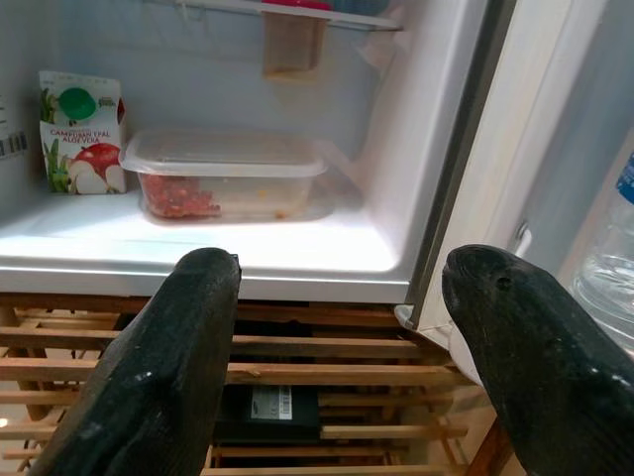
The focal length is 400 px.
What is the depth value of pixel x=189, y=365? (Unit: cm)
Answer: That's 6.1 cm.
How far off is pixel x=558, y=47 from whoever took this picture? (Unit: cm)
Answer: Somewhere near 16.5 cm.
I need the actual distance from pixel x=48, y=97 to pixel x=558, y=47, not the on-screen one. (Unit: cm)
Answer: Close to 41.2 cm.
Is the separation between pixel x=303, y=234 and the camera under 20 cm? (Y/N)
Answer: N
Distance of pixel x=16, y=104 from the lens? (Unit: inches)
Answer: Maybe 14.0 in.
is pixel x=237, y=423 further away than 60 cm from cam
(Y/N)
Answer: N
